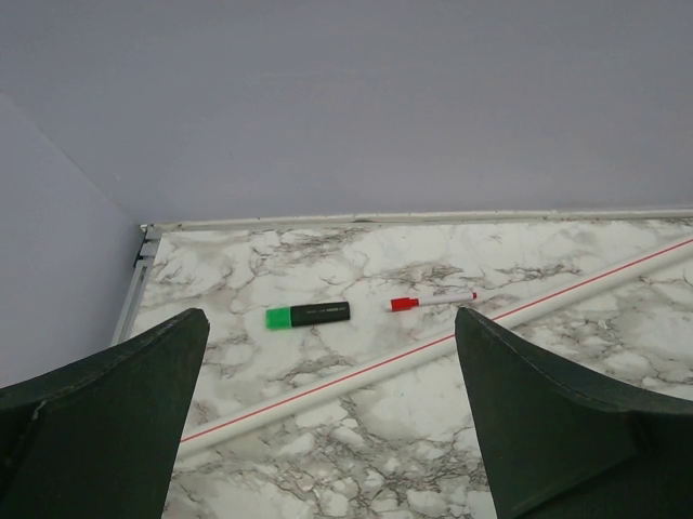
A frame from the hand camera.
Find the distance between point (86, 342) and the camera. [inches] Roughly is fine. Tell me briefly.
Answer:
Looking through the camera, point (86, 342) is about 22in away.
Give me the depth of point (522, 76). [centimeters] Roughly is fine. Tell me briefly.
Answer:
The range from the camera to point (522, 76) is 41cm.
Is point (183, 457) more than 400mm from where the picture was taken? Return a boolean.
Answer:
true
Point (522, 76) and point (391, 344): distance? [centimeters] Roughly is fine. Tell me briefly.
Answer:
The 3D distance between point (522, 76) and point (391, 344) comes to 32cm.
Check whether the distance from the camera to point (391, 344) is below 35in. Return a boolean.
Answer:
true
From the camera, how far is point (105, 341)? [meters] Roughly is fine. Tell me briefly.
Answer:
Point (105, 341) lies at roughly 0.59m from the camera.
